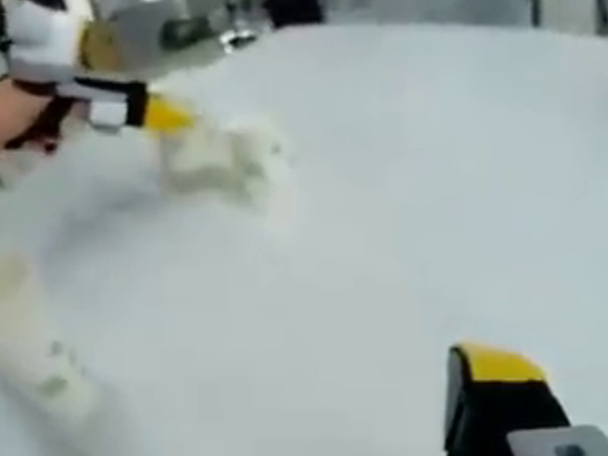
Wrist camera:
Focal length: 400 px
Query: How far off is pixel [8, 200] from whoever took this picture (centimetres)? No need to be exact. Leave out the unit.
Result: 50
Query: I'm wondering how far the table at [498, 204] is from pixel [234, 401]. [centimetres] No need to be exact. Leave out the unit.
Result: 28
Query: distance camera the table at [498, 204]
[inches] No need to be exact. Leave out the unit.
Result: 14
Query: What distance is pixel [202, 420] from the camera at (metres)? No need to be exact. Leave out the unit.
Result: 0.22
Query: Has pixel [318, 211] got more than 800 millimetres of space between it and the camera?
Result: no
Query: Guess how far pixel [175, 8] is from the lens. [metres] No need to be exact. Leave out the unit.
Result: 4.91
